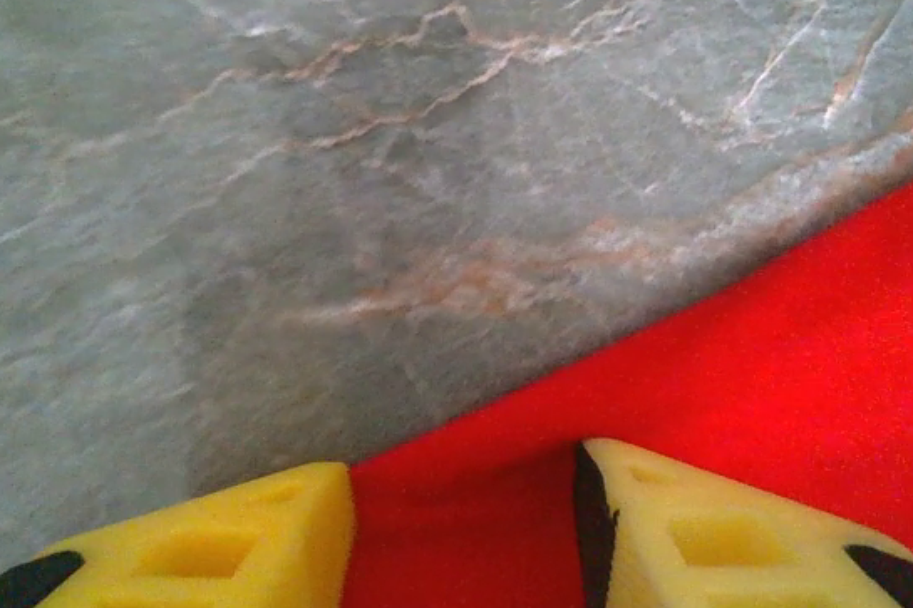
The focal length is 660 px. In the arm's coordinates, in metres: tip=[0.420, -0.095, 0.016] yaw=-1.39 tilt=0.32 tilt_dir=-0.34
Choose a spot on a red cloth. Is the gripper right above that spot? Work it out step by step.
Red cloth: at (830, 384)
Where the gripper would land: (456, 464)
Error right in the image ≈ 0.059 m
Error up in the image ≈ 0.009 m
Image right, in the arm's axes = (cos(yaw), sin(yaw)) = (cos(-1.39), sin(-1.39)) = (0.180, -0.984)
Image up, in the arm's axes = (-sin(yaw), cos(yaw)) = (0.984, 0.180)
Move = error right × image right + error up × image up = 0.059 × (0.180, -0.984) + 0.009 × (0.984, 0.180) = (0.019, -0.056) m
New position = tip + move = (0.420, -0.095) + (0.019, -0.056) = (0.439, -0.151) m
Length of the move = √(0.019² + (-0.056)²) = 0.059 m
Lined up (within 0.02 m)? 0.059 ≥ 0.02, so no
